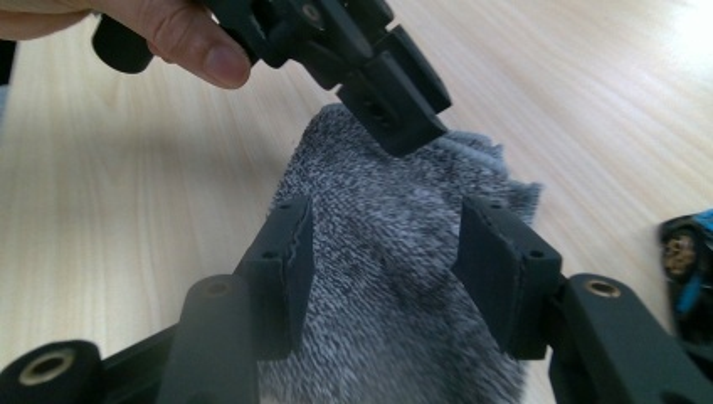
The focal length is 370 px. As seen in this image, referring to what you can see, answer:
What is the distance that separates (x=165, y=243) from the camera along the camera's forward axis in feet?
0.608

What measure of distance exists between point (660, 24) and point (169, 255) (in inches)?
14.02

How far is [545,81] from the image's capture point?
0.772ft

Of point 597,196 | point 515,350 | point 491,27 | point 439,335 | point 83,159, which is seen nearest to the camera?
point 515,350

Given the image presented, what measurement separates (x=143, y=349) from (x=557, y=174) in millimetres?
198

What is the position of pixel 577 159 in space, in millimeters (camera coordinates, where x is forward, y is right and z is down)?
(198, 121, -24)

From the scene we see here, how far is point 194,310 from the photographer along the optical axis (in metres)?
0.063

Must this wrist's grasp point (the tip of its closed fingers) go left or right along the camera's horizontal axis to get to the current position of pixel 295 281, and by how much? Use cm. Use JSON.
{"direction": "left", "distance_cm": 2.3}

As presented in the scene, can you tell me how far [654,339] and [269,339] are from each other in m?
0.069

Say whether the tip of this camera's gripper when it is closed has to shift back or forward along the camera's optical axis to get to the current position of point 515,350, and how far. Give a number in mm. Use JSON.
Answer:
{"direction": "back", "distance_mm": 33}

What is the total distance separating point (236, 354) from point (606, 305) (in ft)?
0.205

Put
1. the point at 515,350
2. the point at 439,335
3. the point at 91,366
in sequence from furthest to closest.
1. the point at 439,335
2. the point at 515,350
3. the point at 91,366

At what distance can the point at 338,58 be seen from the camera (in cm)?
12.2

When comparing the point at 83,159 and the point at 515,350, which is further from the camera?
the point at 83,159

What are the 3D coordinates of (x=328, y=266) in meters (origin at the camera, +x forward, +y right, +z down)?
(0.154, -0.011, 0.027)

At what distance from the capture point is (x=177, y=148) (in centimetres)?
22.3

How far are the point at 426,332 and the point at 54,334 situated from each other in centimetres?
16.4

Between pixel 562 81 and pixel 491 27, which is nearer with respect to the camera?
pixel 562 81

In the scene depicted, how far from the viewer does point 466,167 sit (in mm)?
182

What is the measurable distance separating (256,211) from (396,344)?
0.103m

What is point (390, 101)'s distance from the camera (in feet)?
0.443

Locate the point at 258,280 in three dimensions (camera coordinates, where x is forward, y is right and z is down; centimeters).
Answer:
(7.5, -2.0, 1.6)

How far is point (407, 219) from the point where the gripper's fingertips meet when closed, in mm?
57

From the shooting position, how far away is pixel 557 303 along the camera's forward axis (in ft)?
0.237

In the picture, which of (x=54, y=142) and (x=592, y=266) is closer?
(x=592, y=266)

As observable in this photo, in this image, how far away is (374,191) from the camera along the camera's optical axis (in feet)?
0.584

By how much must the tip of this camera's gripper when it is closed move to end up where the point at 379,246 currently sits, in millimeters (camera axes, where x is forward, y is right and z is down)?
(49, 2, 11)
